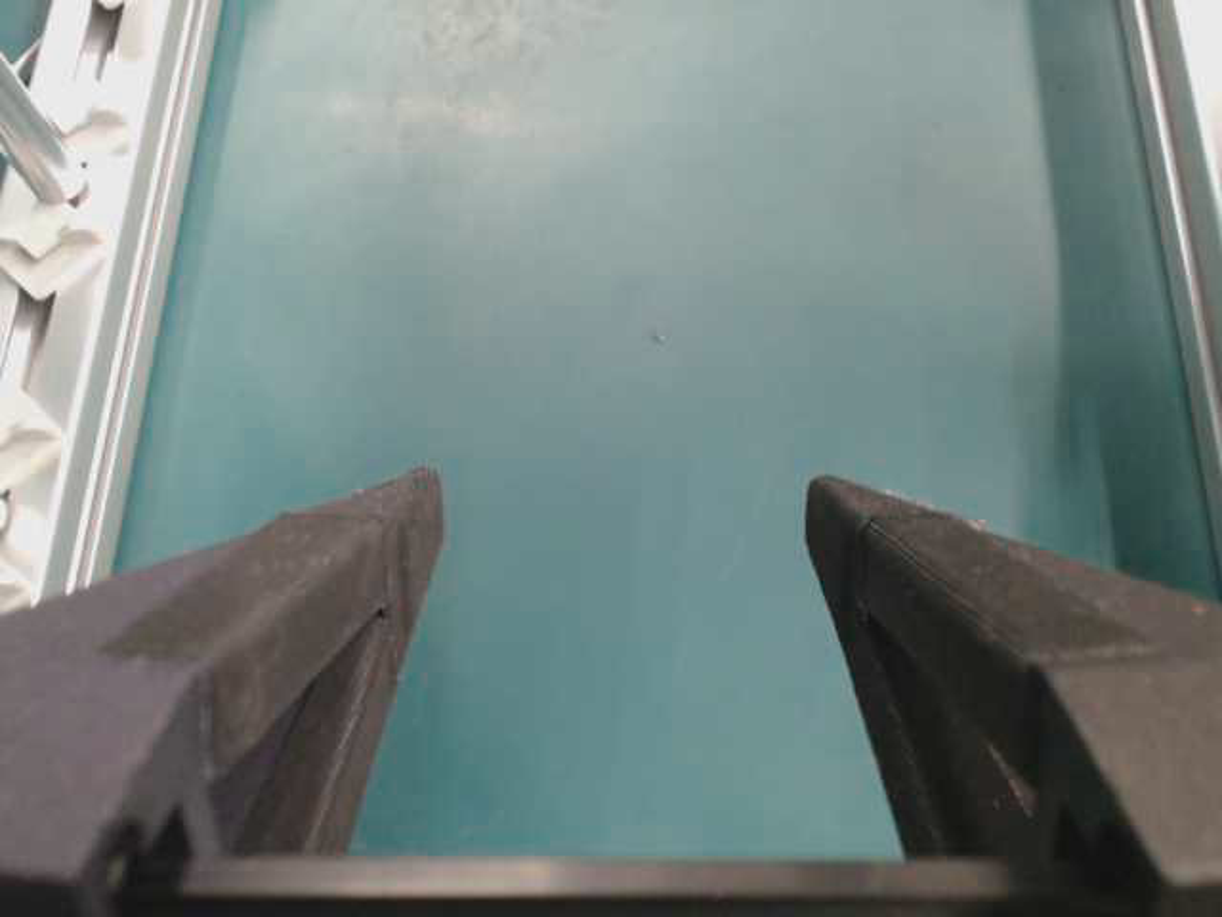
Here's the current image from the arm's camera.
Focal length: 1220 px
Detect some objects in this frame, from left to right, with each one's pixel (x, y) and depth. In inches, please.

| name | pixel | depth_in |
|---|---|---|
| white metal rail | [83, 281] | 10.3 |
| white metal rail | [1175, 46] | 11.7 |

